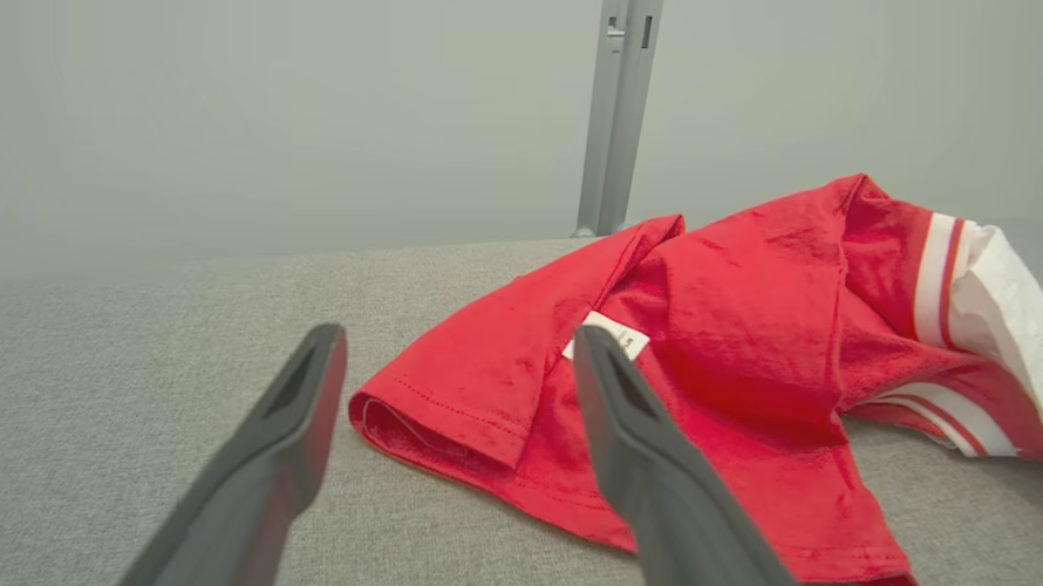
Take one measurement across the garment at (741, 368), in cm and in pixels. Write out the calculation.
Real size ≈ 16.2 cm
Edges: (699, 230), (805, 580)
Size in the image = √((805 − 699)² + (580 − 230)²) = 366 px
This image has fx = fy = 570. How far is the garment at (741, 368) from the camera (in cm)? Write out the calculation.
Depth = focal length × real size ÷ size in the image = 570 × 16.2 ÷ 366 = 25.2 cm
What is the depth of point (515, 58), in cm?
66.1
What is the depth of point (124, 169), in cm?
67.1
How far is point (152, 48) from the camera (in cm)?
61.0
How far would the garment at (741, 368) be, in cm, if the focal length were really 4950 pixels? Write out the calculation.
Depth = focal length × real size ÷ size in the image = 4950 × 16.2 ÷ 366 = 219.1 cm
